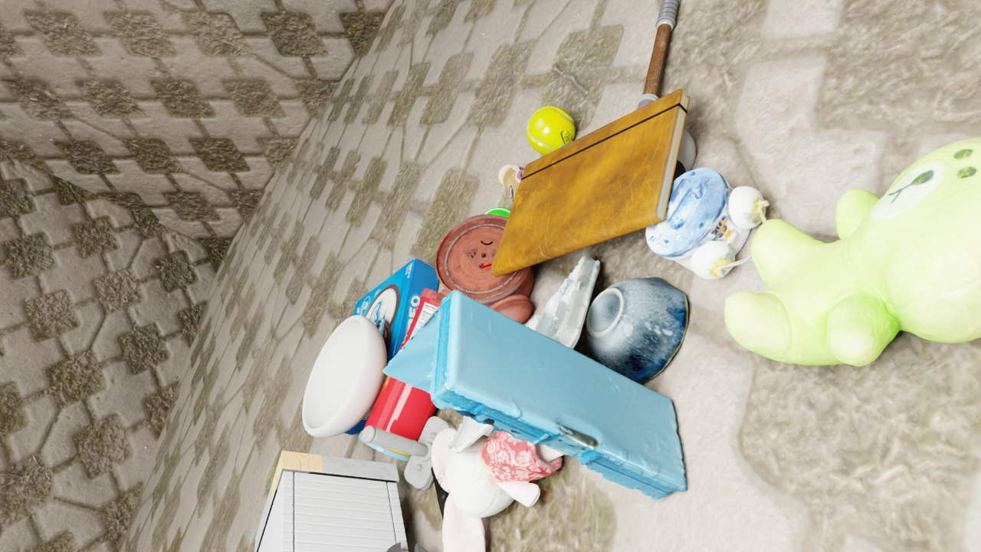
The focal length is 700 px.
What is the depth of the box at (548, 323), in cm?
71.5
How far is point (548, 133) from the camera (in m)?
0.916
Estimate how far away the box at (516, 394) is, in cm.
55.9
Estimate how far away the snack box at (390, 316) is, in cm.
111.6
